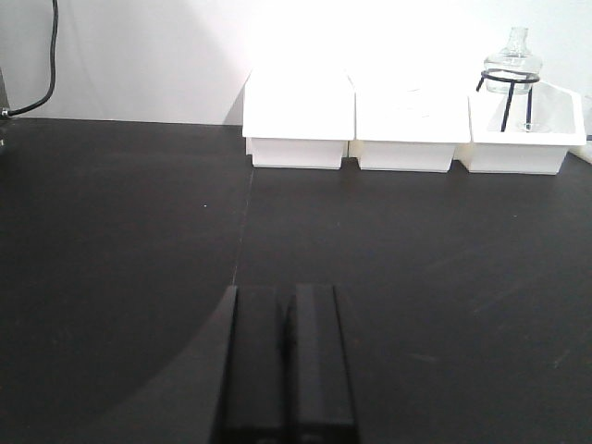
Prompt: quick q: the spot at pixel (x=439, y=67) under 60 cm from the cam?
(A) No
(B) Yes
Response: (A)

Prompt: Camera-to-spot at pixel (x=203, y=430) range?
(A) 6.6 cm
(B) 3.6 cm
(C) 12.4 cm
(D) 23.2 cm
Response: (A)

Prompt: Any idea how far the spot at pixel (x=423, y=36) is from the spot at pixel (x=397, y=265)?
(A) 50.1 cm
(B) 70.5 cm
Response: (A)

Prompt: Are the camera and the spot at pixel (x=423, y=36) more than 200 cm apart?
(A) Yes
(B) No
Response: (B)

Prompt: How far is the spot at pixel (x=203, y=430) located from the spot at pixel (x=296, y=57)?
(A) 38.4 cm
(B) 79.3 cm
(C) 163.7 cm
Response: (B)

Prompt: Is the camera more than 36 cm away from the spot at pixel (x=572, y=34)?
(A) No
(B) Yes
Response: (B)

